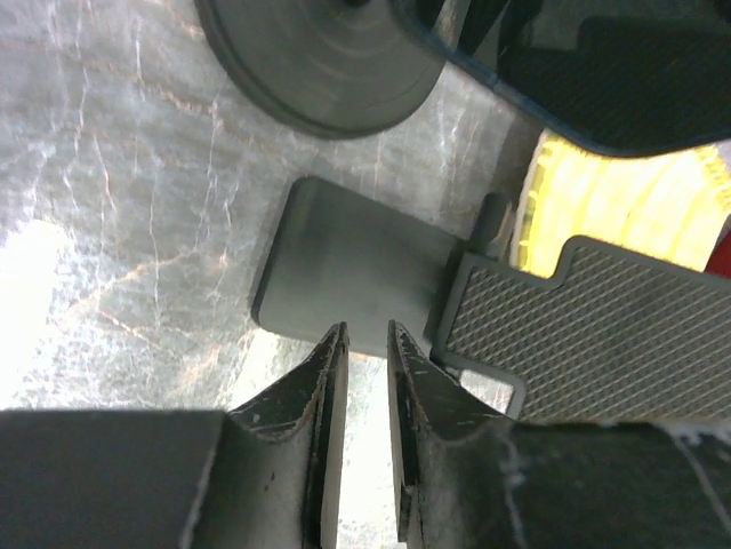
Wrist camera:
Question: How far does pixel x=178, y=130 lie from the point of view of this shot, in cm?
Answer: Maybe 16.8 centimetres.

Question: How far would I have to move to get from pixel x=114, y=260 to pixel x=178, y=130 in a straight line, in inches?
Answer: It's about 2.1 inches.

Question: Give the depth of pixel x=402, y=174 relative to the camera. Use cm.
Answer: Depth: 21.9 centimetres.

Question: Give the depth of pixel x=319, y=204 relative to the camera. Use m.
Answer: 0.195 metres from the camera.

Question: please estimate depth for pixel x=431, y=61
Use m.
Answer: Its depth is about 0.199 metres.

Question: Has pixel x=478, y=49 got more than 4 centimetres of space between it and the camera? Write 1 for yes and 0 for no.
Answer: 1

